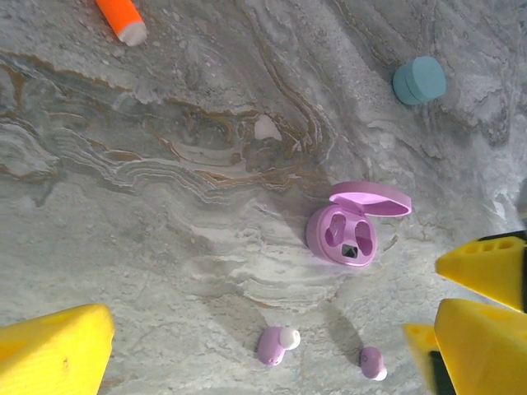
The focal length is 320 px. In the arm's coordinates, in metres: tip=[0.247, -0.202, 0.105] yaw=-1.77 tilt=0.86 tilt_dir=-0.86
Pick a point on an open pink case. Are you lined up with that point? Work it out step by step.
Open pink case: pixel (354, 230)
Where the gripper would land, going straight down: (169, 293)
Error right in the picture ≈ 0.123 m
Error up in the picture ≈ 0.038 m
Picture right, in the arm's axes = (cos(yaw), sin(yaw)) = (cos(-1.77), sin(-1.77)) = (-0.198, -0.980)
Picture up, in the arm's axes = (-sin(yaw), cos(yaw)) = (0.980, -0.198)
Move = error right × picture right + error up × picture up = 0.123 × (-0.198, -0.980) + 0.038 × (0.980, -0.198) = (0.013, -0.128) m
New position = tip + move = (0.247, -0.202) + (0.013, -0.128) = (0.260, -0.330) m
Length of the move = √(0.013² + (-0.128)²) = 0.129 m
Lined up (within 0.02 m)? 0.129 ≥ 0.02, so no
